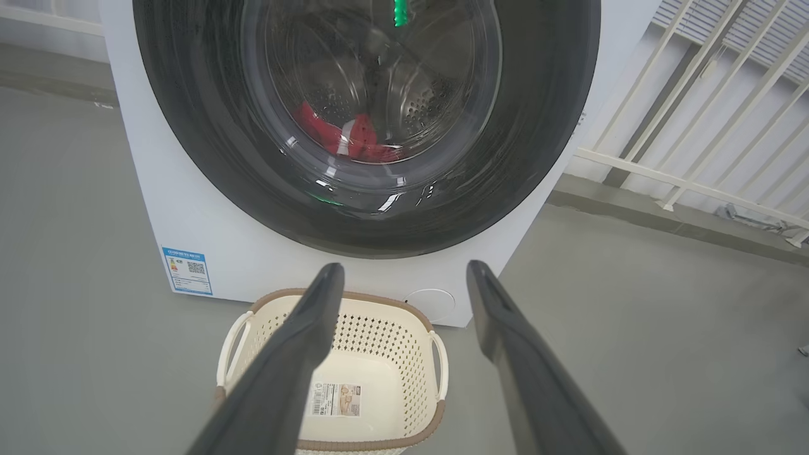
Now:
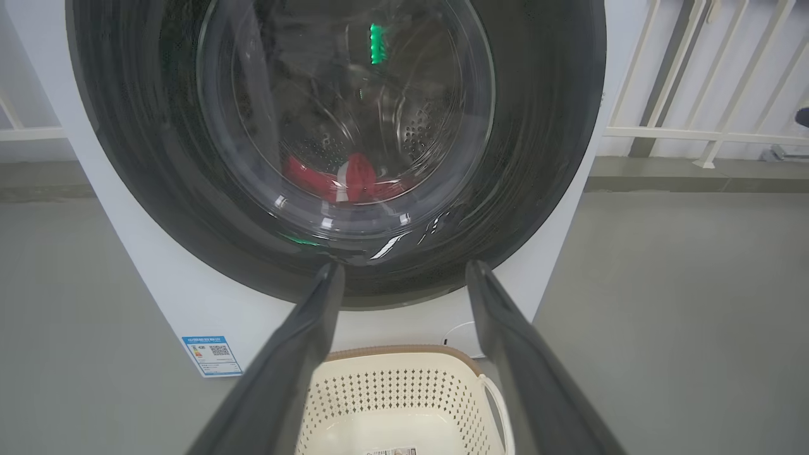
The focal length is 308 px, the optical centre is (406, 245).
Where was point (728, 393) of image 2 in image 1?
[629, 393]
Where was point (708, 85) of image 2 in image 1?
[686, 135]
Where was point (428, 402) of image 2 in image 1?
[379, 351]
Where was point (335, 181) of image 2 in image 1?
[341, 134]
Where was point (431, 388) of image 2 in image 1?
[385, 339]
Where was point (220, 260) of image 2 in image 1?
[224, 180]
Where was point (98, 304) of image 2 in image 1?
[70, 205]
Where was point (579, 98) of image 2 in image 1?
[563, 112]
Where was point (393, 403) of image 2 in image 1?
[348, 346]
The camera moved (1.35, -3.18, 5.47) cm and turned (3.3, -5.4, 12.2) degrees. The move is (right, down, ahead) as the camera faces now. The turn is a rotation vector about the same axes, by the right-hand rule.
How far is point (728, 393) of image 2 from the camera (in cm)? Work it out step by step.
In image 1: (629, 393)
Lens distortion: too large to triangulate
Estimated depth: about 57.6 cm
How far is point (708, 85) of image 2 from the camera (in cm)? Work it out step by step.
In image 1: (686, 135)
Lens distortion: too large to triangulate
Estimated depth: about 128.5 cm
